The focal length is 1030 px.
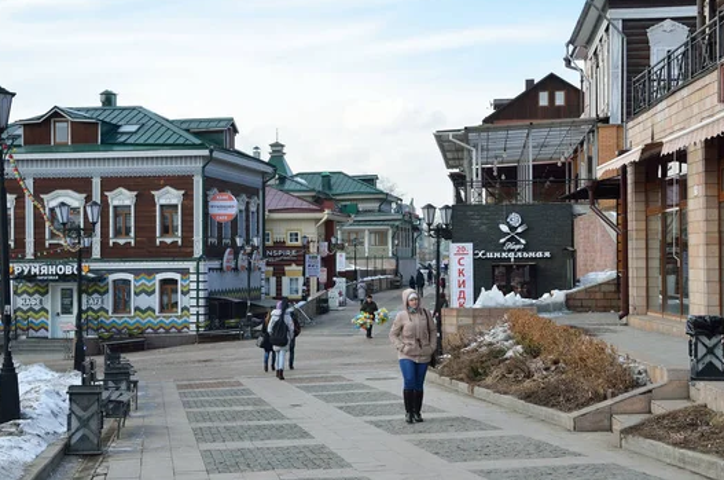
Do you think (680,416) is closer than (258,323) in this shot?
Yes

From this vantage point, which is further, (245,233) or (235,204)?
(245,233)

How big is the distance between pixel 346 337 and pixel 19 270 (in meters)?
15.0

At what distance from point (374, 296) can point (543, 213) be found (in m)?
40.1

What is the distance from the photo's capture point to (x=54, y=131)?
144 ft

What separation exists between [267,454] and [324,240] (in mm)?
56151

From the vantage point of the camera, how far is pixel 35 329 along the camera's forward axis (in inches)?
1713

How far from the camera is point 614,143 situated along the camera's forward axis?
31.5 metres

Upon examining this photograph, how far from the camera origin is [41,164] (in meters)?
43.4

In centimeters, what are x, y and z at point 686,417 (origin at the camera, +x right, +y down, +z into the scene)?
(330, 180, 1055)

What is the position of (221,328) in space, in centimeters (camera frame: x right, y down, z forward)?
(-588, 369, 4339)

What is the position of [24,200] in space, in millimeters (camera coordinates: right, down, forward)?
(-14291, -1685, 43689)

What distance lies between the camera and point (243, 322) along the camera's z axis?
41673mm

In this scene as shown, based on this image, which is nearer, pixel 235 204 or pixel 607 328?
pixel 607 328

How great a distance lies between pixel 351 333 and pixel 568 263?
36.9 ft

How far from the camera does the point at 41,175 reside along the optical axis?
43432 millimetres

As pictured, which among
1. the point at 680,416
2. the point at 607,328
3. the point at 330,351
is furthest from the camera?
the point at 330,351

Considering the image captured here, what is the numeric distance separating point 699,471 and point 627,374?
3311 mm

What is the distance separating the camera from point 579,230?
102 feet

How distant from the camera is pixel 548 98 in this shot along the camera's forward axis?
5431cm

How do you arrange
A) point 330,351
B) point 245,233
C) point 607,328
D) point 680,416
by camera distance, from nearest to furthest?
point 680,416
point 607,328
point 330,351
point 245,233

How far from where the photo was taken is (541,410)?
1315 cm

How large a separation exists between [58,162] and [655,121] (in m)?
29.8
